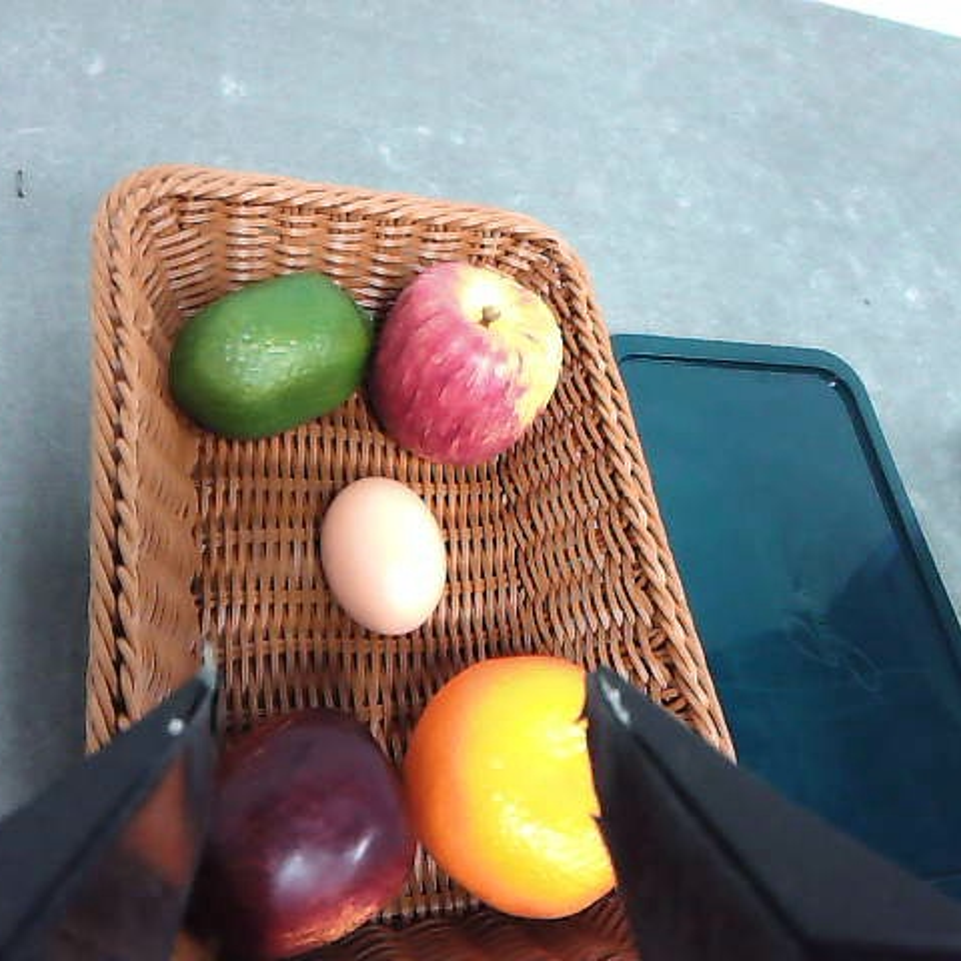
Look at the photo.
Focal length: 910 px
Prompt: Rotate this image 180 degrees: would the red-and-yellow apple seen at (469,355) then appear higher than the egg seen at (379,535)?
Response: no

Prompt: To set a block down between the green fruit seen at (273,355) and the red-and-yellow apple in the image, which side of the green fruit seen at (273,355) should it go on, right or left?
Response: right

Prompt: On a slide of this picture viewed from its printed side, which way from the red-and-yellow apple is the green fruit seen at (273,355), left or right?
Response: left

